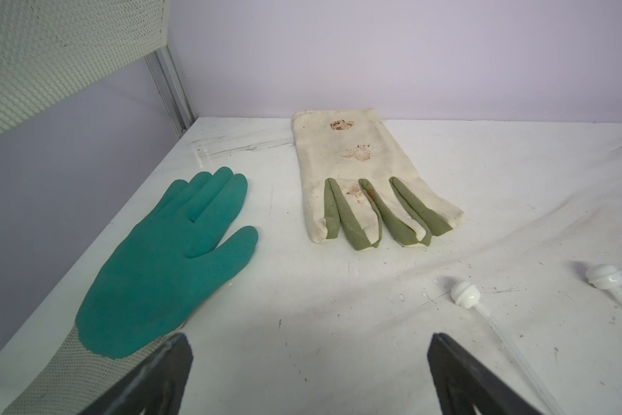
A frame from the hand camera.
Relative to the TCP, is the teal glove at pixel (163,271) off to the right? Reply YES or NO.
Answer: NO.
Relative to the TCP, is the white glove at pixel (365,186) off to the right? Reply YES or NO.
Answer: YES.
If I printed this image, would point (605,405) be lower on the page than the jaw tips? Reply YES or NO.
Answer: YES.
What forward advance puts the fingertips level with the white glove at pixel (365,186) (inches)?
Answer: 7.3 inches.
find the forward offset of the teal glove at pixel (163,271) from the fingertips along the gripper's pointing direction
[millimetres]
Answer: 91 millimetres.
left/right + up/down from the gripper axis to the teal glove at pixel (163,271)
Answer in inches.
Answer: 4.8 inches to the left; 1.6 inches down.
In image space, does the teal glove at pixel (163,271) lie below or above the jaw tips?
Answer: Above.
